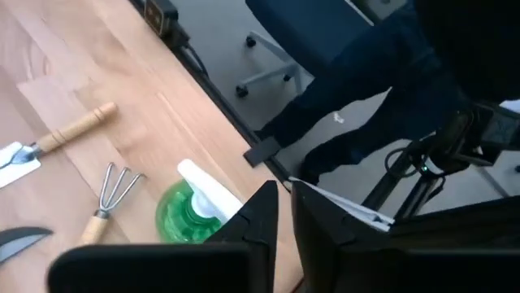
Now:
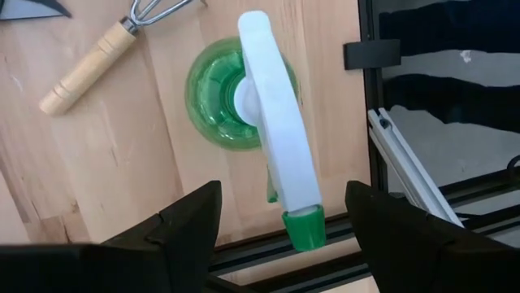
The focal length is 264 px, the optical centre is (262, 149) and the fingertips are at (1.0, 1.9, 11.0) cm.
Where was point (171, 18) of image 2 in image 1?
[127, 196]
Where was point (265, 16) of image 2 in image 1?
[189, 160]
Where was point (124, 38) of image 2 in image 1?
[101, 223]
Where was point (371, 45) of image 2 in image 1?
[260, 146]
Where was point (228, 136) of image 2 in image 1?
[202, 239]
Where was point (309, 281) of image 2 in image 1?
out of view
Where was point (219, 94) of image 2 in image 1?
[183, 219]
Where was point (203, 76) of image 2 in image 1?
[166, 218]
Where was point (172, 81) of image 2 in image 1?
[142, 234]
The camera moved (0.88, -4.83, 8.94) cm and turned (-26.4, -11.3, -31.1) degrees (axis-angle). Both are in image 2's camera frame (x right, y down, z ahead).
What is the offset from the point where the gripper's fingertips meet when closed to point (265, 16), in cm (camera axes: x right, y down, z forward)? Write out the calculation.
Same point in image 1: (189, 160)
Lens distortion: small
Corrected for the turn = (189, 160) rotated by (26.4, 11.3, 31.1) degrees = (276, 9)
Shift in x = 276 - 265 = 11 px
Pixels from centre = 276 - 262 = 14 px
Depth = (focal length * move right - pixels from centre * move ahead) / shift = (264 * 0.88 - 14 * 8.94) / 11 = (232.32 - 125.16) / 11 = 107.16 / 11 = 9.7 cm
Right of the camera = (x - centre x) * depth / focal length = (265 - 262) * 9.7 / 264 = 0.1 cm
Down from the camera = (y - centre y) * depth / focal length = (16 - 149) * 9.7 / 264 = -4.9 cm
From the fingertips = (right, down, depth) - fingertips = (0.1, -4.9, 9.7) - (1.0, 1.9, 11.0) = (-0.9, -6.8, -1.3) cm
Between the fingers? no
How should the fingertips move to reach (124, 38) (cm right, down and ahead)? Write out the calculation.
Same point in image 1: (101, 223)
Lens distortion: small
Corrected for the turn = (101, 223) rotated by (26.4, 11.3, 31.1) degrees = (176, 27)
Shift in x = 176 - 124 = 52 px
Pixels from centre = 176 - 262 = -86 px
Depth = (focal length * move right - pixels from centre * move ahead) / shift = (264 * 0.88 - (-86) * 8.94) / 52 = (232.32 - (-768.84)) / 52 = 1001.16 / 52 = 19.3 cm
Right of the camera = (x - centre x) * depth / focal length = (124 - 262) * 19.3 / 264 = -10.1 cm
Down from the camera = (y - centre y) * depth / focal length = (38 - 149) * 19.3 / 264 = -8.1 cm
From the fingertips = (right, down, depth) - fingertips = (-10.1, -8.1, 19.3) - (1.0, 1.9, 11.0) = (-11.1, -10.0, 8.3) cm
Between the fingers? no
